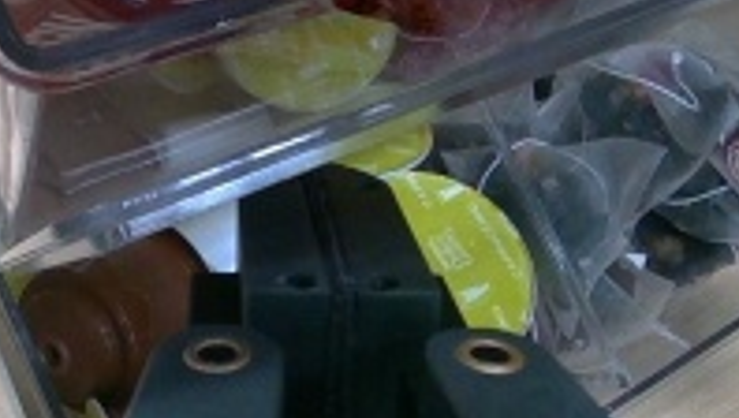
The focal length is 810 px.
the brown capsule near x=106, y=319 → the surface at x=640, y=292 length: 15 centimeters.
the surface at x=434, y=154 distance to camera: 22 centimeters.
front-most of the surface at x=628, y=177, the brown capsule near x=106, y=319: The brown capsule near x=106, y=319.
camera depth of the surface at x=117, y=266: 19 centimeters.
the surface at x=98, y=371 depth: 18 centimeters.
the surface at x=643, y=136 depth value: 25 centimeters.
